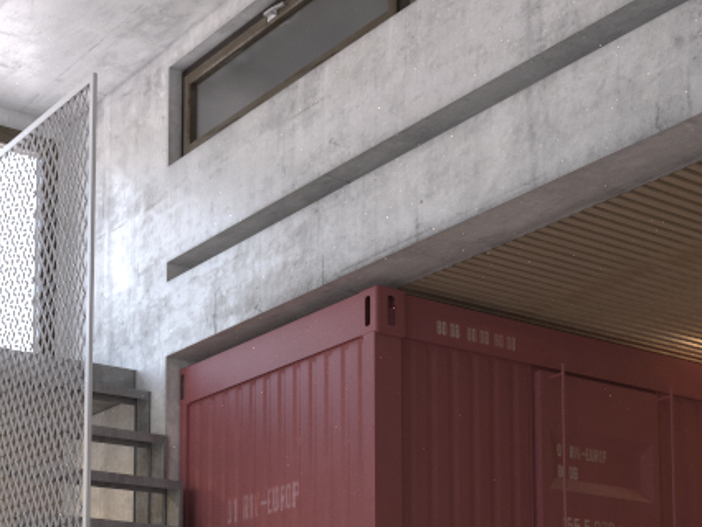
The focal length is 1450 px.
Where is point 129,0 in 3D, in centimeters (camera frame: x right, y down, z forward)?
(-121, -140, 861)

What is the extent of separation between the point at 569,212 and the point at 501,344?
4.29 ft

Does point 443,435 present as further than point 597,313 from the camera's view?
No

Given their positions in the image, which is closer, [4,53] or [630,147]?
[630,147]

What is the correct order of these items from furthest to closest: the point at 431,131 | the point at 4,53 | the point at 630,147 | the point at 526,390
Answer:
the point at 4,53 → the point at 526,390 → the point at 431,131 → the point at 630,147

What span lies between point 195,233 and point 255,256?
71 centimetres

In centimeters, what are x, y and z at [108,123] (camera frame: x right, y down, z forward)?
(-152, -85, 964)

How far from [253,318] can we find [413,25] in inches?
68.3

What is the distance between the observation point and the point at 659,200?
6.22 meters

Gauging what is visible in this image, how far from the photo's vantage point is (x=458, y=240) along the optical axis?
6.65m

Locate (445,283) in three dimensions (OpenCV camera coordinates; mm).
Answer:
(462, 97, 7239)

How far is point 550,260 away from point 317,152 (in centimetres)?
135

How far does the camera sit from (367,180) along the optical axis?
7.09 m

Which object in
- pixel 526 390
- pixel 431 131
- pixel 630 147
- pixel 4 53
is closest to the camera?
pixel 630 147

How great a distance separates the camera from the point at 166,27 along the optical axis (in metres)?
8.88

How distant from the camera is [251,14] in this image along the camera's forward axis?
27.8 feet

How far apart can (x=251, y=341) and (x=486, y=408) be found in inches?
54.5

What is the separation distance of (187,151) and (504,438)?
2728 mm

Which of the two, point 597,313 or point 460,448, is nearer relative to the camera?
point 460,448

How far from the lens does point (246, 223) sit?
8.07m

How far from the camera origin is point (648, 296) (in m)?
7.40

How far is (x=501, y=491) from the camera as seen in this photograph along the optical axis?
723 cm

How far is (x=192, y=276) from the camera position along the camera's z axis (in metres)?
8.37
